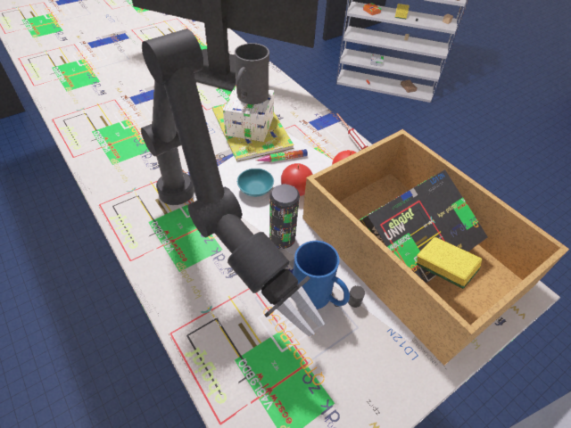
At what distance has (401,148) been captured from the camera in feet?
2.978

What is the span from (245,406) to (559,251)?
1.864ft

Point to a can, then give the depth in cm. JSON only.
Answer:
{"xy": [284, 215], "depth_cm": 74.6}

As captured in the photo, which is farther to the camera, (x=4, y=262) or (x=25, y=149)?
(x=25, y=149)

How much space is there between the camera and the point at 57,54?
126.1 centimetres

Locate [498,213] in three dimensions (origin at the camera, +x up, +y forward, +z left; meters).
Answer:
(0.001, 0.776, -0.393)

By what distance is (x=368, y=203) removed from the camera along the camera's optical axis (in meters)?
0.911

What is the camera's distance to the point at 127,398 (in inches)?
58.15

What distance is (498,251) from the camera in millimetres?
814

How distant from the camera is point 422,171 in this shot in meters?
0.888

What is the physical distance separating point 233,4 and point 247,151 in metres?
0.395

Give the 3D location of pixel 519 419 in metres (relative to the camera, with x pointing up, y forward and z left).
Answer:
(-0.724, 1.480, -0.824)

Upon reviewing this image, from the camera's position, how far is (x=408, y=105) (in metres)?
2.687

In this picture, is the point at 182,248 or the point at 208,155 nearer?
the point at 208,155

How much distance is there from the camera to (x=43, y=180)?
214.1 centimetres

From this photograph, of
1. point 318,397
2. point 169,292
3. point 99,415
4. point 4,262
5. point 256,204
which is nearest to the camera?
point 318,397

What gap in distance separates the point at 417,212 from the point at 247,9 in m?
0.688

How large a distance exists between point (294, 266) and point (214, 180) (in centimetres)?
19.5

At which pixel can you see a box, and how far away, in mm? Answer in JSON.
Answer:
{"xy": [248, 118], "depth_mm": 974}

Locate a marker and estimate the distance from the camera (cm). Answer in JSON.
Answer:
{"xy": [284, 155], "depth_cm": 98.3}
